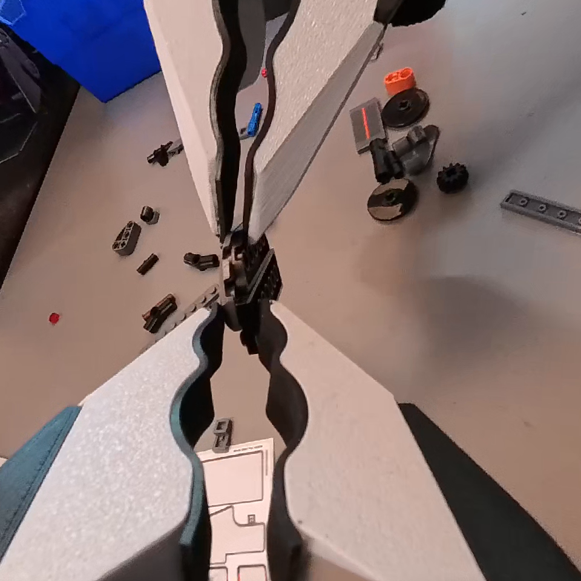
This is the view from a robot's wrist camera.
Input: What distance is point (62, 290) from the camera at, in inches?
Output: 14.3in
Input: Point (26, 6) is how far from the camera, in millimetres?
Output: 379mm
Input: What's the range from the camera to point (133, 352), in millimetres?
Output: 294mm
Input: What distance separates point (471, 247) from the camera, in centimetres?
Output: 22.6cm
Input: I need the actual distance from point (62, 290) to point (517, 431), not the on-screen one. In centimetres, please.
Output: 32.1cm
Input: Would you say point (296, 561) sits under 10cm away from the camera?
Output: yes
